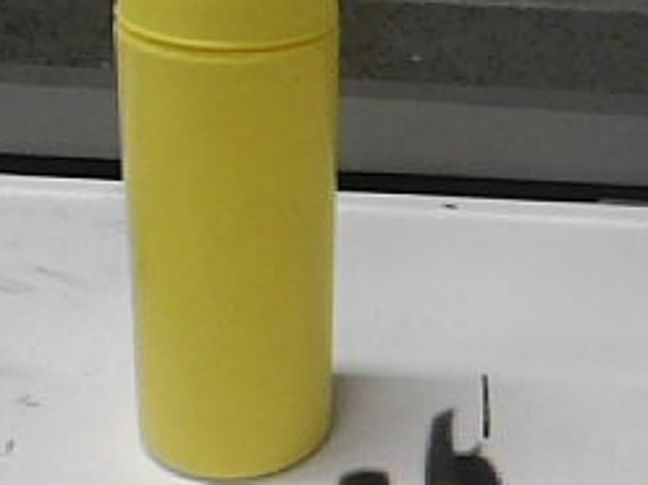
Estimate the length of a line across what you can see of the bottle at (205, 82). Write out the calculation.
Actual span ≈ 6.2 cm
Endpoints: (122, 71), (338, 100)
Apparent span = √((338 − 122)² + (100 − 71)²) = 218 px
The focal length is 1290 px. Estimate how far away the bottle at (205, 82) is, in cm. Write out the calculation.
Depth = focal length × actual span ÷ apparent span = 1290 × 6.2 ÷ 218 = 36.7 cm
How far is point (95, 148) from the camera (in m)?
0.60
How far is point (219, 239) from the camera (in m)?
0.37
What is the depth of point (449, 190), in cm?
60.7
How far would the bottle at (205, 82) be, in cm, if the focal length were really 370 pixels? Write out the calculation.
Depth = focal length × actual span ÷ apparent span = 370 × 6.2 ÷ 218 = 10.5 cm
